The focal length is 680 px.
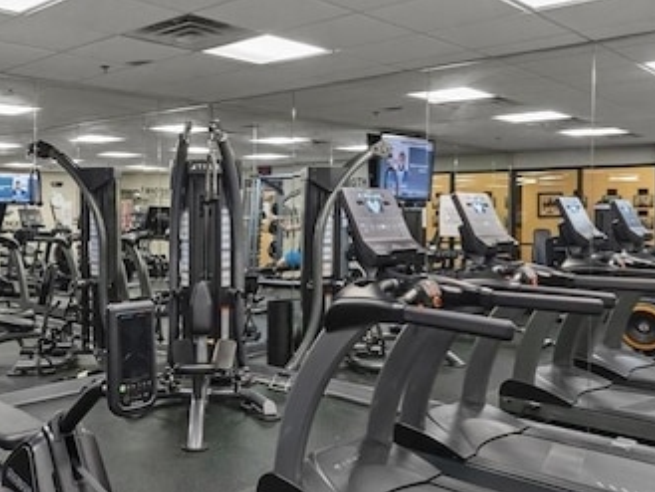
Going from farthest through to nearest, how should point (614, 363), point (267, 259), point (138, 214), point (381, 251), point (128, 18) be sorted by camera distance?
1. point (267, 259)
2. point (138, 214)
3. point (614, 363)
4. point (128, 18)
5. point (381, 251)

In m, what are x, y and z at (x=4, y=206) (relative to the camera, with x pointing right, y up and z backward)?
(-2.75, 0.34, -5.42)

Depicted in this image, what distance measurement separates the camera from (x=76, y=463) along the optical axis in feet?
5.92

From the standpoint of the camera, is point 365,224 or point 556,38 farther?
point 556,38

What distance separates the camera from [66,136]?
20.8 ft

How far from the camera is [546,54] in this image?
569 cm

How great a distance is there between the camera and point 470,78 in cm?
627

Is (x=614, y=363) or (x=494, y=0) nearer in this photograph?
(x=494, y=0)

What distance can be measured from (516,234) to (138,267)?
3.47m

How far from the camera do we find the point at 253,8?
4.25m

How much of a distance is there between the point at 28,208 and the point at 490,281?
4045mm

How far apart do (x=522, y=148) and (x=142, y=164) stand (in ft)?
12.3

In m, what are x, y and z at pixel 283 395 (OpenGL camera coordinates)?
(-0.34, -1.11, -5.05)

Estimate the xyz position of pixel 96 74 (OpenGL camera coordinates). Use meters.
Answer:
(-2.04, 1.52, -5.75)

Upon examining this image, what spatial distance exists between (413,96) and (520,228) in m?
1.54

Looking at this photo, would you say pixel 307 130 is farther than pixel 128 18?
Yes

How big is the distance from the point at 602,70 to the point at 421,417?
359cm

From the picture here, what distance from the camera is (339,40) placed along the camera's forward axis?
16.7 ft

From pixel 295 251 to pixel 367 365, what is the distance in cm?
224

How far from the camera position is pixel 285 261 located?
7600mm

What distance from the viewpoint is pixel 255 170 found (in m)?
7.14

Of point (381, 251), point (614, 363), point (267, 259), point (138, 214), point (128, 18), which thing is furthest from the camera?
point (267, 259)

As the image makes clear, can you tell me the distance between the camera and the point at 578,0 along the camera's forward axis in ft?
14.6
